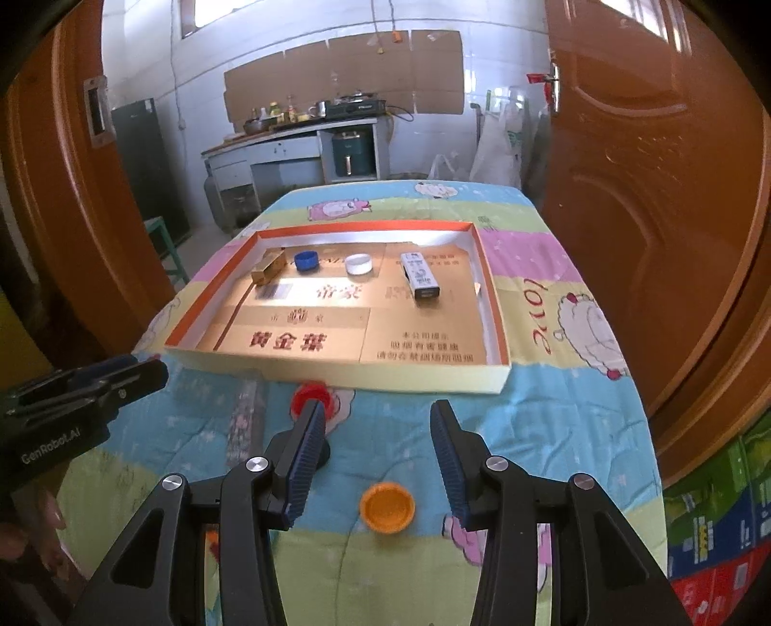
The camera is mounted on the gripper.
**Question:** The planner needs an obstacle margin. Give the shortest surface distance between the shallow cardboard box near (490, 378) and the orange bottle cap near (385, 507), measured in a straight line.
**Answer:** 70 mm

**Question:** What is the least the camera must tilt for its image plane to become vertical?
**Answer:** 41 deg

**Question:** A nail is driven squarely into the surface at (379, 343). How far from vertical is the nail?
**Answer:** 0 deg

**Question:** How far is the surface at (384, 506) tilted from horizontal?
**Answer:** 9 deg

